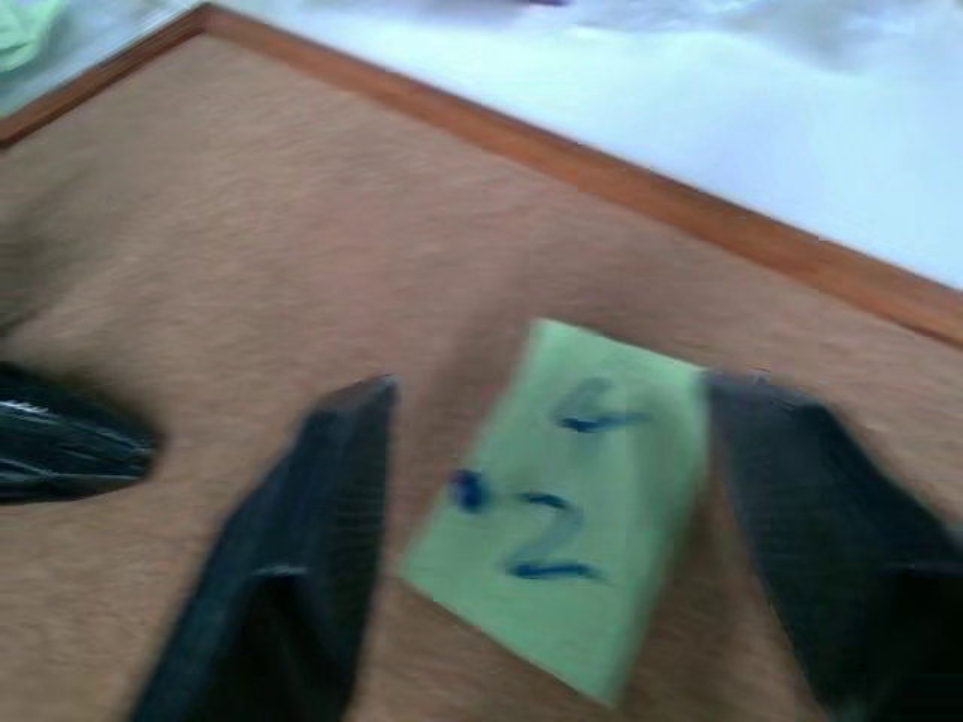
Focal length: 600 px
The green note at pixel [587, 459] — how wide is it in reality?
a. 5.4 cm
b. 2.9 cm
a. 5.4 cm
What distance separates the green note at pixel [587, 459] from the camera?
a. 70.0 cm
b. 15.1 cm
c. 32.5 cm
b. 15.1 cm
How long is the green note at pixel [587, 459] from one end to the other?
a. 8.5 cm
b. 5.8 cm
a. 8.5 cm
